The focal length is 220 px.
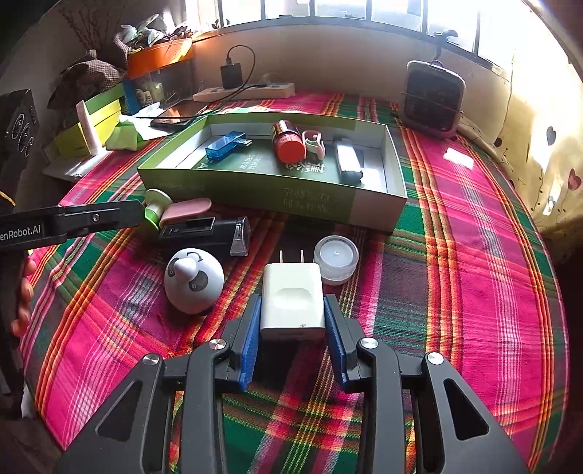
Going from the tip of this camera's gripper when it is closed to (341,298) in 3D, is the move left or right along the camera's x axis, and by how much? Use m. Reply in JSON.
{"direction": "right", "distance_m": 0.030}

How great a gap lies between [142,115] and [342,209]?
422mm

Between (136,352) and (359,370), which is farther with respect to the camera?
(136,352)

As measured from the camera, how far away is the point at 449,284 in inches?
5.21

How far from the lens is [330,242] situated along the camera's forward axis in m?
0.139

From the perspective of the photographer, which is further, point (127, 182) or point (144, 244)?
point (127, 182)

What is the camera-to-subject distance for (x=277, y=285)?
0.372 feet

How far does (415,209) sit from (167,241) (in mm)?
208

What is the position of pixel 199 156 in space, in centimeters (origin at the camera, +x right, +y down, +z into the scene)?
(-11.3, -11.1, 25.0)

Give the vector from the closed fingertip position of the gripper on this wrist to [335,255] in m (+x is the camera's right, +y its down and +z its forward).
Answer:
(0.026, -0.030, 0.004)

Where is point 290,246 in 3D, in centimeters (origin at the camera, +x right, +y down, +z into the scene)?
(0.1, 0.1, 15.9)

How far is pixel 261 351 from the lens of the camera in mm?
113

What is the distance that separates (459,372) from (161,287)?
8.14 inches

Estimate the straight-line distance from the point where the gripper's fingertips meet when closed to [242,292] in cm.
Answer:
3.3

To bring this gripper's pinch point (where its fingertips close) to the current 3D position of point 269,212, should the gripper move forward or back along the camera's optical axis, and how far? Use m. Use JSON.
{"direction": "forward", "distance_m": 0.052}

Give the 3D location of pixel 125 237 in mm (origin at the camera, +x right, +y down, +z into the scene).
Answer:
(-156, -7, 172)

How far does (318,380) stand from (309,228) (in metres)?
0.107

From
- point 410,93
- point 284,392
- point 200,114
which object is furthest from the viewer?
point 200,114

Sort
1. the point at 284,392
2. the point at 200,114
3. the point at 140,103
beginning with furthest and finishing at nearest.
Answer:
the point at 140,103
the point at 200,114
the point at 284,392

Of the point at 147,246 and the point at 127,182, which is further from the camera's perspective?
the point at 127,182

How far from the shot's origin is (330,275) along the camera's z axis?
13.0 centimetres

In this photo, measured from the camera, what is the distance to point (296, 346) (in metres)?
0.115

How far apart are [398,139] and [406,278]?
0.808 feet

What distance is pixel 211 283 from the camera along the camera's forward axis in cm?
12.1

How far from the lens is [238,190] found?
0.170 m

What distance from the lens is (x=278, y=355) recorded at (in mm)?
111

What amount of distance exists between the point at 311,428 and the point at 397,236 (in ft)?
0.478
